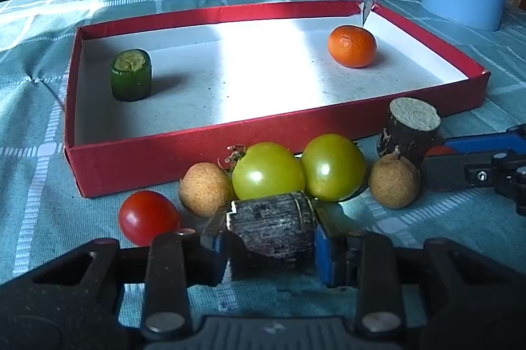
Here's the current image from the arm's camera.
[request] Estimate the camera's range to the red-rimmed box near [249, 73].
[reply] 0.297 m
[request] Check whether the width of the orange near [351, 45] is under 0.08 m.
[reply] yes
